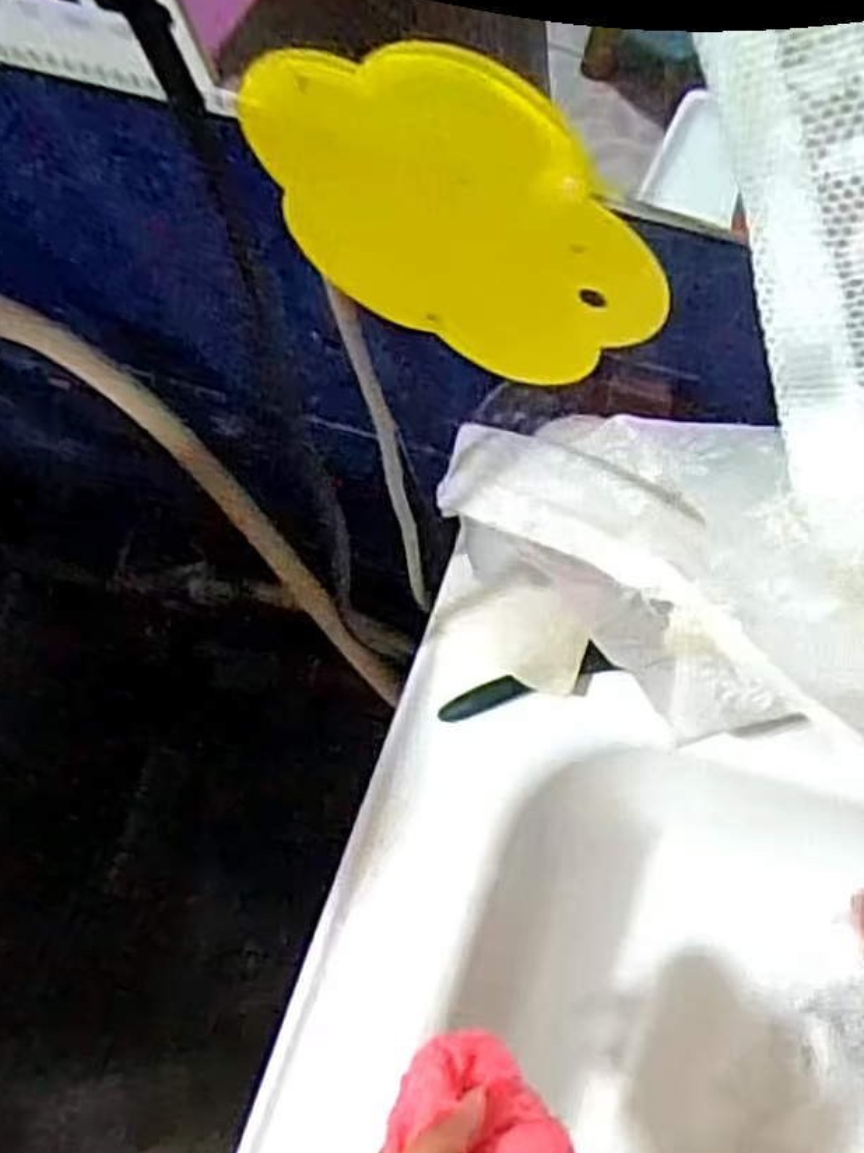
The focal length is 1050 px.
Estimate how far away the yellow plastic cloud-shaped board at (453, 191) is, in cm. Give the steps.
Edge pixels: (313, 48), (537, 386)
Physical size ≈ 7.9 cm
Apparent size = sqrt((537 - 313)^2 + (386 - 48)^2) = 405 px
Distance = focal length * physical size / apparent size = 1050 * 7.9 / 405 = 20.5 cm
